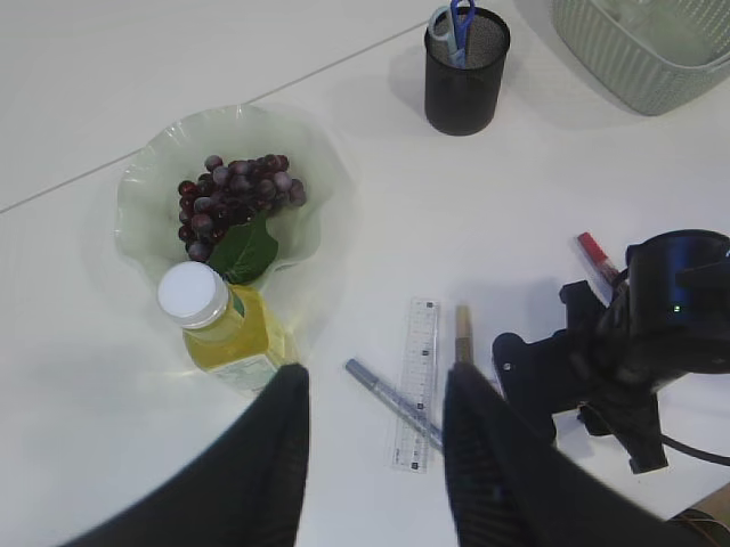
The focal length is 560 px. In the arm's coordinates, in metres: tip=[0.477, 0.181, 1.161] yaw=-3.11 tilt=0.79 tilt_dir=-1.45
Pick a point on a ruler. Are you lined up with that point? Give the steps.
Ruler: pixel (416, 382)
Where the gripper would land if lowered vertically: (409, 479)
Error right in the image ≈ 0.010 m
Error up in the image ≈ 0.082 m
Image right, in the arm's axes = (cos(yaw), sin(yaw)) = (cos(-3.11), sin(-3.11)) = (-1.000, -0.032)
Image up, in the arm's axes = (-sin(yaw), cos(yaw)) = (0.032, -1.000)
Move = error right × image right + error up × image up = 0.010 × (-1.000, -0.032) + 0.082 × (0.032, -1.000) = (-0.007, -0.082) m
New position = tip + move = (0.477, 0.181) + (-0.007, -0.082) = (0.470, 0.099) m
Distance to move = √((-0.007)² + (-0.082)²) = 0.082 m
Lined up (within 0.02 m)? 0.082 ≥ 0.02, so no
